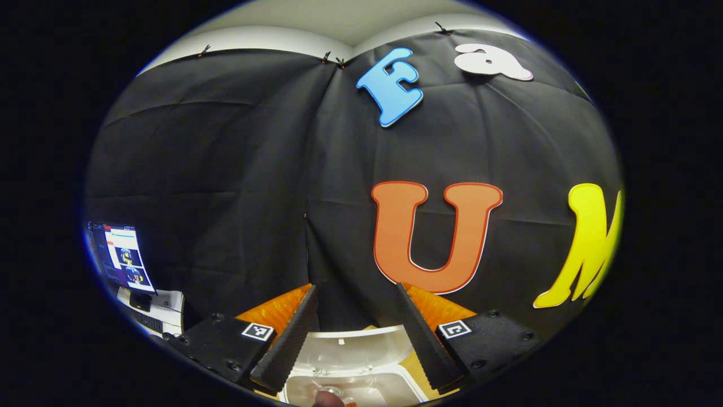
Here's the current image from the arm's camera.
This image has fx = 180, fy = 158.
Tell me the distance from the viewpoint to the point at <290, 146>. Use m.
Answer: 0.557 m
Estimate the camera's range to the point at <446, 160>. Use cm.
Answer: 34.7 cm
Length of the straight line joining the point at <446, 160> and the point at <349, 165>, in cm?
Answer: 27.0 cm
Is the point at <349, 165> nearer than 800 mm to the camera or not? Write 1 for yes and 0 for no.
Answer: 1
